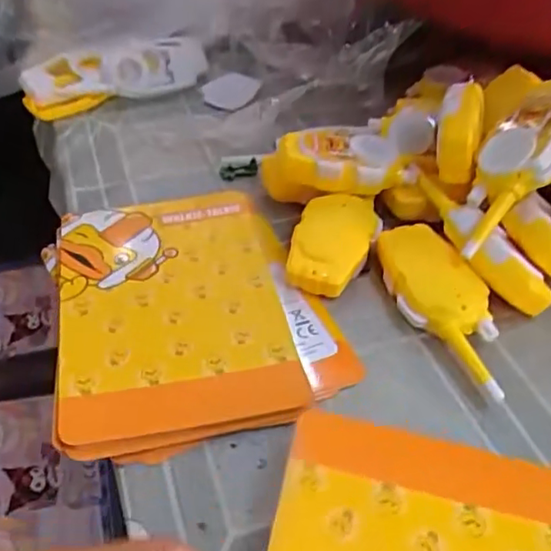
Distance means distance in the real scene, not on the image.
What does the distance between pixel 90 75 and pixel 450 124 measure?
437 mm

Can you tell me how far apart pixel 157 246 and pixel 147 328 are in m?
0.096

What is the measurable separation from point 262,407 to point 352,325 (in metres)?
0.113

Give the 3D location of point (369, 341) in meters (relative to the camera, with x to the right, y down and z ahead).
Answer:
(0.073, 0.051, 0.462)

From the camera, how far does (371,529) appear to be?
323mm

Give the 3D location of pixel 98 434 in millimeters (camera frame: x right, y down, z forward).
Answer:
(-115, 103, 380)

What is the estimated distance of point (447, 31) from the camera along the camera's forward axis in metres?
0.672

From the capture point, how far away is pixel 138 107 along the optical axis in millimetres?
728

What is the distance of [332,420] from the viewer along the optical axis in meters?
0.369

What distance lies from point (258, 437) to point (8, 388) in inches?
23.02

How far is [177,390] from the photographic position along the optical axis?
0.411 metres

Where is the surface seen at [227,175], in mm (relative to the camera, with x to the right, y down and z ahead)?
(-50, -103, 612)

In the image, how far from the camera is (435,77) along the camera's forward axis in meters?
0.719

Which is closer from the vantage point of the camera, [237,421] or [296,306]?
[237,421]

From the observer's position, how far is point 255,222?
0.551 metres

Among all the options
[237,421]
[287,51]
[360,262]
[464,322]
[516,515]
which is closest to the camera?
[516,515]

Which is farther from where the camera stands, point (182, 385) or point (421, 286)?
point (421, 286)

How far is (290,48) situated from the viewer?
70.9cm

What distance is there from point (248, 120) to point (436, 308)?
0.346m

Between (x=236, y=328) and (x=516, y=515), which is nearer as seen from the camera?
(x=516, y=515)

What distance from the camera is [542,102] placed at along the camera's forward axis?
49.3cm

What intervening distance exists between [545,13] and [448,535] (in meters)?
0.513

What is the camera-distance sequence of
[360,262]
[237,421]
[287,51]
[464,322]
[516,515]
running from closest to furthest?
[516,515] → [237,421] → [464,322] → [360,262] → [287,51]
